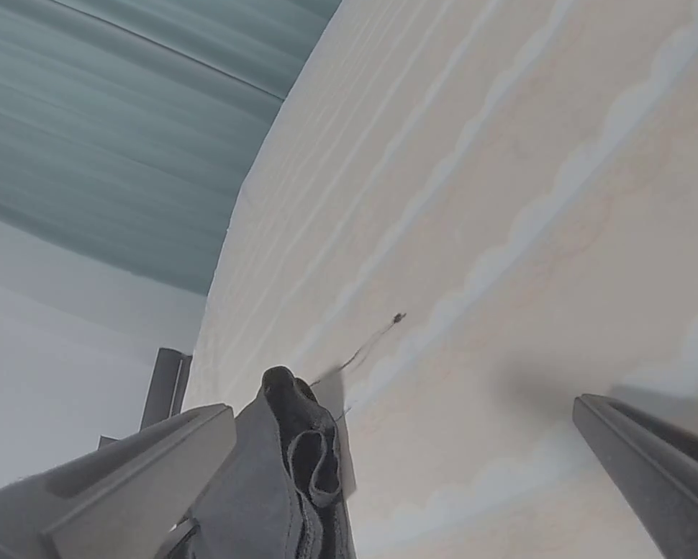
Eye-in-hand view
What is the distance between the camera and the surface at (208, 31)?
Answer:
1.3 metres
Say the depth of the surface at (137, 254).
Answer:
2.3 metres
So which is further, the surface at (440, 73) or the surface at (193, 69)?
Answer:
the surface at (193, 69)
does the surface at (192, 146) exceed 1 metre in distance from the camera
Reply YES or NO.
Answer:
YES
